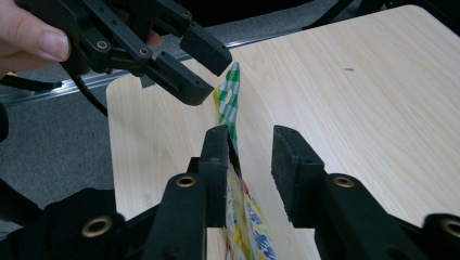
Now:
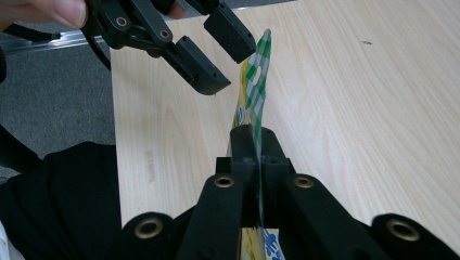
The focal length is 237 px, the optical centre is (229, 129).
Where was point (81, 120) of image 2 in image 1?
[83, 164]
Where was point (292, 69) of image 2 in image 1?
[281, 101]
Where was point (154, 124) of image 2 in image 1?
[151, 166]
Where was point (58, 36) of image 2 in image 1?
[59, 84]
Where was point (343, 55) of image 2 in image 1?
[328, 83]
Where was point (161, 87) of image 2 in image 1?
[156, 129]
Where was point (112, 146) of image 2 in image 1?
[112, 191]
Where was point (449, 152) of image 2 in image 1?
[445, 168]
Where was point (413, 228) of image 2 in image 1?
on the gripper
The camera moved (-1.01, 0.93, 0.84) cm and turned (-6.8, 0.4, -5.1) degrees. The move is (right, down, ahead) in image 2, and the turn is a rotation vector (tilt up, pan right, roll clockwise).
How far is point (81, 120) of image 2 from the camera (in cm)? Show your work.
In image 1: (83, 164)
Lens distortion: small
Corrected for the turn = (83, 164) rotated by (6.8, -0.4, 5.1) degrees = (80, 123)
Parallax in y = 123 - 120 = 3 px, too small to triangulate
Depth by eye ≈ 98.3 cm
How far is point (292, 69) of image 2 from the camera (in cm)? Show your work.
In image 1: (281, 101)
Lens distortion: small
Corrected for the turn = (281, 101) rotated by (6.8, -0.4, 5.1) degrees = (284, 77)
Parallax in x = 284 - 292 = -8 px, too small to triangulate
Depth by eye ≈ 33.6 cm
